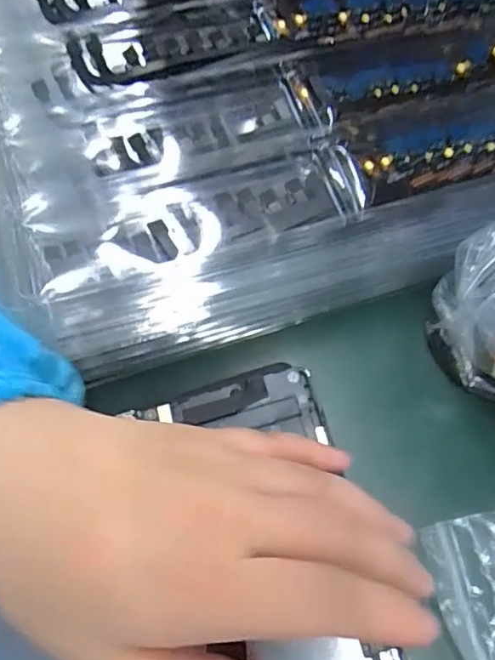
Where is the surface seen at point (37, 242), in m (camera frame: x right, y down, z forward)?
(-0.085, -0.035, 0.236)

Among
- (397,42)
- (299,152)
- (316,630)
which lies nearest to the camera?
(316,630)

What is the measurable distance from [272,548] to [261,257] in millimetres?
130

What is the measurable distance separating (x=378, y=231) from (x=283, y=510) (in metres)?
0.126

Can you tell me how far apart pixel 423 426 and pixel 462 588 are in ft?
0.218

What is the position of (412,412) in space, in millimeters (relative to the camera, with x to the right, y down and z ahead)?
(74, 37, 238)

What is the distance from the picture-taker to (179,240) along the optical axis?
24.3cm

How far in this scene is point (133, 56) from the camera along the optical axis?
0.252 m

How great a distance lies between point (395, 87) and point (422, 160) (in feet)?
0.137

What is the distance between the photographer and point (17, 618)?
0.516ft

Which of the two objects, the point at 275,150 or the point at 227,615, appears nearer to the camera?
the point at 227,615

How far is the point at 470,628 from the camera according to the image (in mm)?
198

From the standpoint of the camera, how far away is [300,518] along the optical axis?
16.4cm

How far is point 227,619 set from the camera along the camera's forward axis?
0.476 feet

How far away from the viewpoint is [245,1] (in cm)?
25.9

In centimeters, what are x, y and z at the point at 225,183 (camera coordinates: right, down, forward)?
(-0.8, -6.0, 23.1)

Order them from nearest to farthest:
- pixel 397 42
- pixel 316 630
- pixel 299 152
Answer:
pixel 316 630 → pixel 299 152 → pixel 397 42

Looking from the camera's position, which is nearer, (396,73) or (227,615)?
(227,615)

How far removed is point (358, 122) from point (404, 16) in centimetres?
7.1

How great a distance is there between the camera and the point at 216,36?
25.8 centimetres

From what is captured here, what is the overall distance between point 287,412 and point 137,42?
0.575 feet

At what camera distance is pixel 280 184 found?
23.3cm

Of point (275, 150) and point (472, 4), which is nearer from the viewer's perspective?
point (275, 150)
